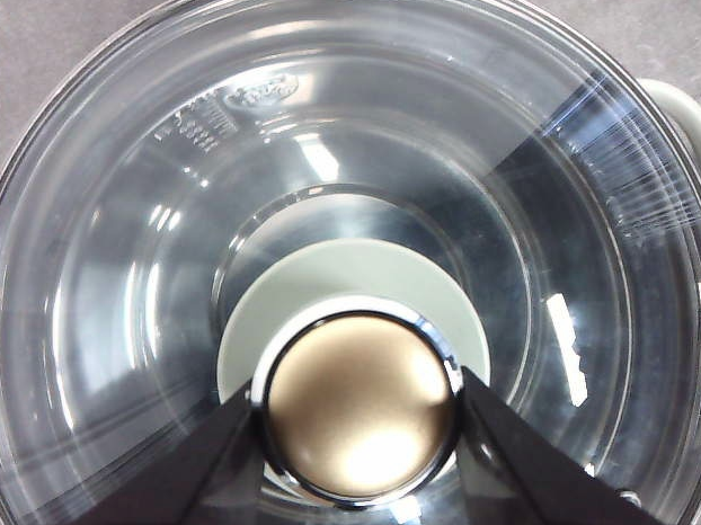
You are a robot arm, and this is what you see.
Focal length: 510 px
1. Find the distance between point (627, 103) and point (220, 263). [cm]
19.5
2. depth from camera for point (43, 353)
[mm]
186
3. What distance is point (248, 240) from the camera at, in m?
0.272
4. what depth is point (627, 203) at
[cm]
17.7
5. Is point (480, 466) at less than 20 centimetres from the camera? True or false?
True
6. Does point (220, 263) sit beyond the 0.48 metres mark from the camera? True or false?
False
